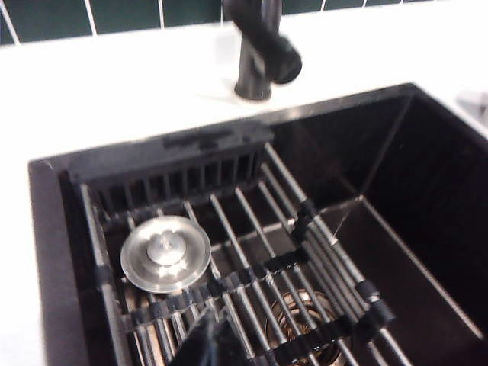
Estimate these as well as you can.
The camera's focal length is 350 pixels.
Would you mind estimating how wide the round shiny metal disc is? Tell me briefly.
Edge to edge, the round shiny metal disc spans 8.5 centimetres.
